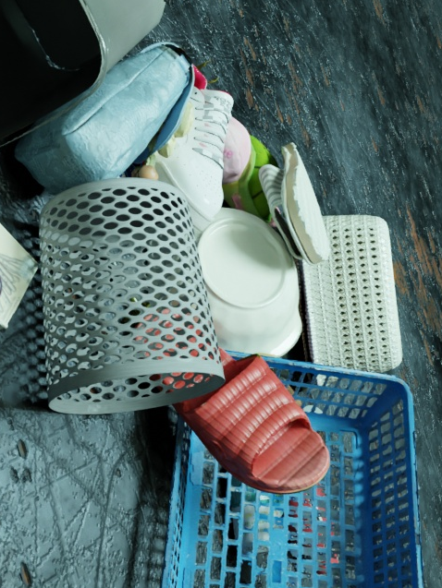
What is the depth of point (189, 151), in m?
0.91
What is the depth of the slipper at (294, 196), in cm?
103.5
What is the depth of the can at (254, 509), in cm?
95.7
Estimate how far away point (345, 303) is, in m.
1.09
